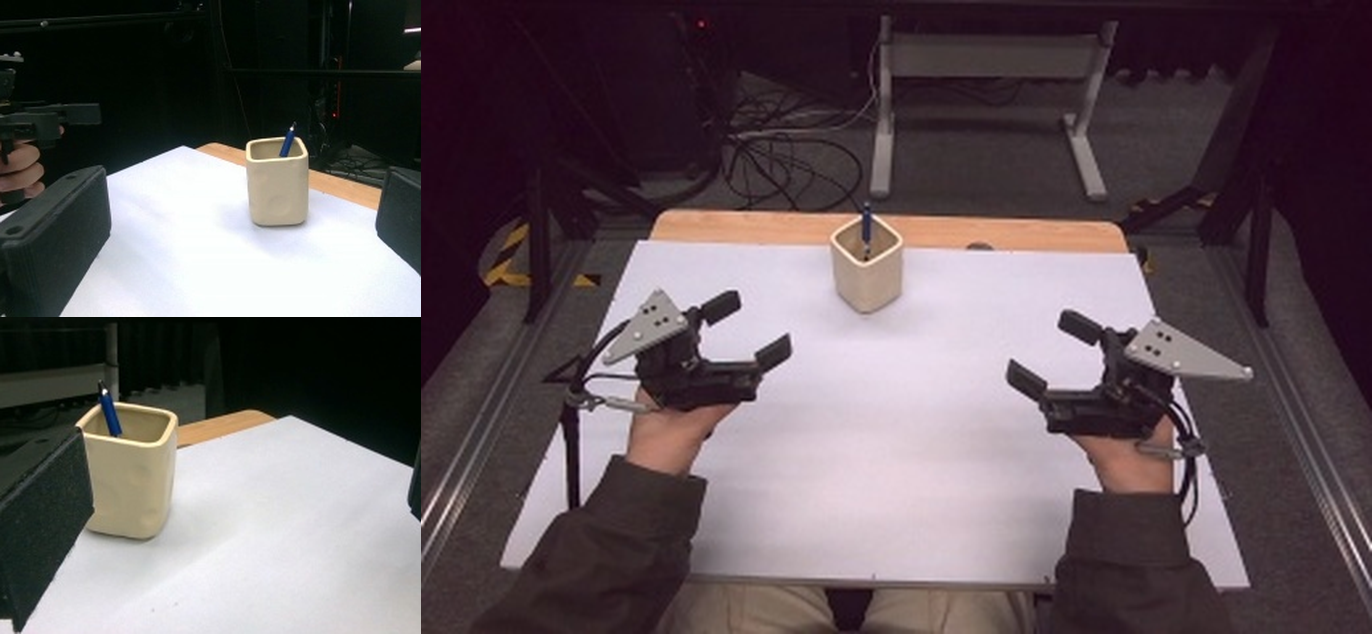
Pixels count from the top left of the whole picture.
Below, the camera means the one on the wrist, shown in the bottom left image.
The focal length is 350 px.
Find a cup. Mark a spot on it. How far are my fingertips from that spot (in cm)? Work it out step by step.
Where the fingertips would meet: pixel (240, 442), depth ≈ 10.8 cm
Cup: pixel (127, 472), depth ≈ 29.4 cm
Ahead = object depth - fingertip depth = 29.4 - 10.8 = 18.6 cm
Right of the fingertips ≈ -8.7 cm
Down from the fingertips ≈ 1.7 cm
Total distance = sqrt(ahead^2 + right^2 + down^2) = sqrt(18.6^2 + (-8.7)^2 + 1.7^2) = 20.6 cm
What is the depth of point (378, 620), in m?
0.29
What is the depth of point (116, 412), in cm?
35.0
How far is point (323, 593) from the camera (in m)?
0.31
